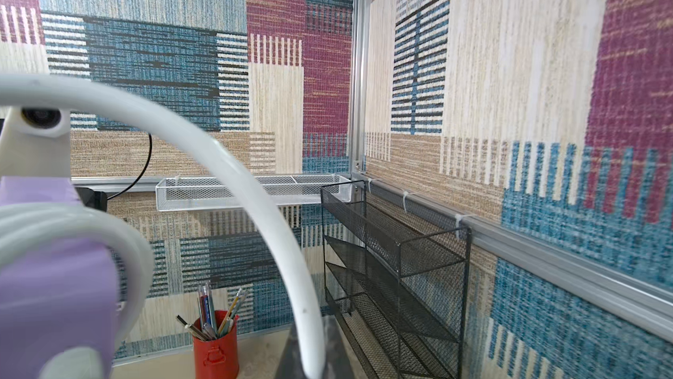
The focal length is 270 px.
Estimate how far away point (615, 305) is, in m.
0.244
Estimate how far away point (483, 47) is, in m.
0.382
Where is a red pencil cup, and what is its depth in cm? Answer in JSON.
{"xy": [215, 355], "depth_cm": 54.6}
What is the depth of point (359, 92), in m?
0.726
